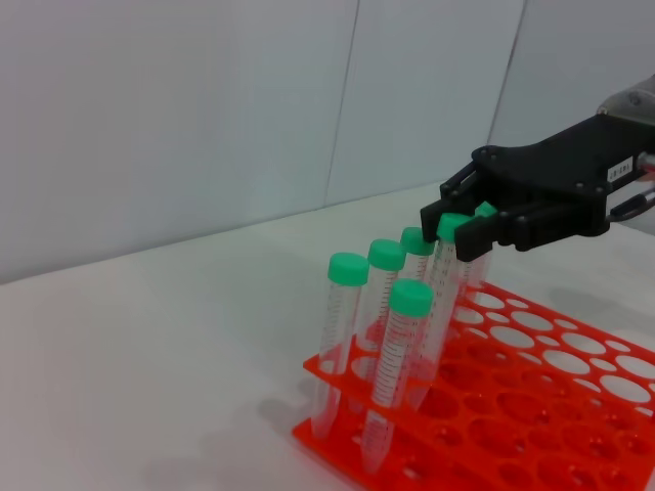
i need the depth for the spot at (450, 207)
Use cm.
36.2 cm
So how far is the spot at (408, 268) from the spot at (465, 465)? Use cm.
12.5 cm
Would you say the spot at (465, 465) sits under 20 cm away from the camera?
no
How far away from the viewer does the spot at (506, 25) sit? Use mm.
895 mm
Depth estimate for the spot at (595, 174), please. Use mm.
337 mm
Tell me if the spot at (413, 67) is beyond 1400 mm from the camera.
no
